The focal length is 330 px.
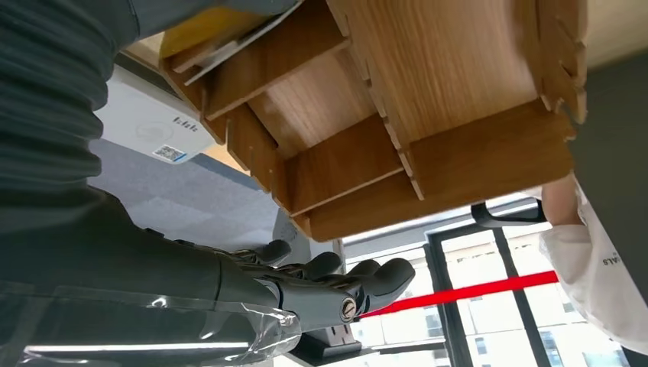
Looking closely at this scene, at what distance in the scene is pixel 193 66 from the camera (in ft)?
0.624

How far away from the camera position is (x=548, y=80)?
0.206m

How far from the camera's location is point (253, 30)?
0.561ft

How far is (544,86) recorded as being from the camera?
215 millimetres

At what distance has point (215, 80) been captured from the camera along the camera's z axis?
210mm

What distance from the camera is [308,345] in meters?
1.194

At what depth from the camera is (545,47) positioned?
0.193 m
